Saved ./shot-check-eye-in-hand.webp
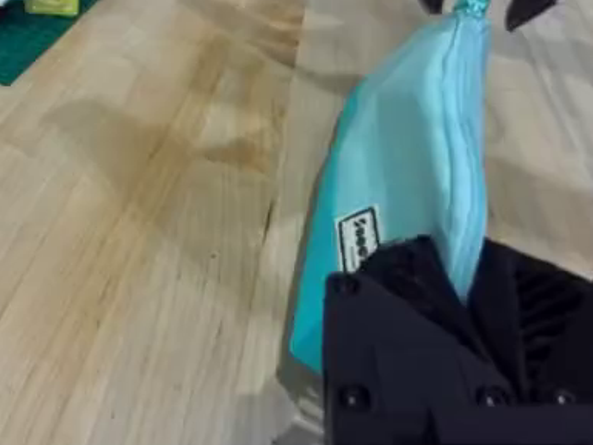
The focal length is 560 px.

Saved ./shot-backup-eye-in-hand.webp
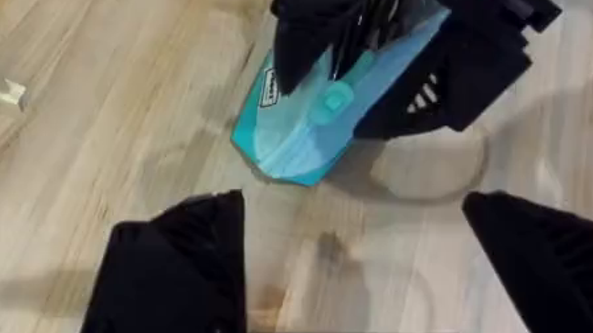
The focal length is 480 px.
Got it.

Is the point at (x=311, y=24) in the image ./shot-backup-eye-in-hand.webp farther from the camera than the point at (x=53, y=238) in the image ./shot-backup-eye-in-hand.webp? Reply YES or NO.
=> NO
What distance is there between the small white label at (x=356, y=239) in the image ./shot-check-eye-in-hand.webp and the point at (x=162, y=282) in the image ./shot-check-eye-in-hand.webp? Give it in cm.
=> 8.5 centimetres
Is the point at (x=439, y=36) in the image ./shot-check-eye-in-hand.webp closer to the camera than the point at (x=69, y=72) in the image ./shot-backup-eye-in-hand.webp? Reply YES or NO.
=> YES
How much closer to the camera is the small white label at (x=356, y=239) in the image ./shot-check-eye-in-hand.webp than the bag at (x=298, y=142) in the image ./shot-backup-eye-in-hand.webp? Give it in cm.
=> 9.7 centimetres
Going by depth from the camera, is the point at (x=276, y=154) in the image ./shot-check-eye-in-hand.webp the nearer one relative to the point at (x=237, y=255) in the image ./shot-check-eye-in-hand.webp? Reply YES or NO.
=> NO
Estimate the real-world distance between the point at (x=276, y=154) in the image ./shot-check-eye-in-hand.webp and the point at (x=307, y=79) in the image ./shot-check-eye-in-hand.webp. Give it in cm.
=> 9.1 centimetres
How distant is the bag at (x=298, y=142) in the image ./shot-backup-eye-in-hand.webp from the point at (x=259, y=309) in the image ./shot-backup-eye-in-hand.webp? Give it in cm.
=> 12.6 centimetres
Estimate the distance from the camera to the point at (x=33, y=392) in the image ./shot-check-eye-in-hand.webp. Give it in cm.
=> 19.7 centimetres
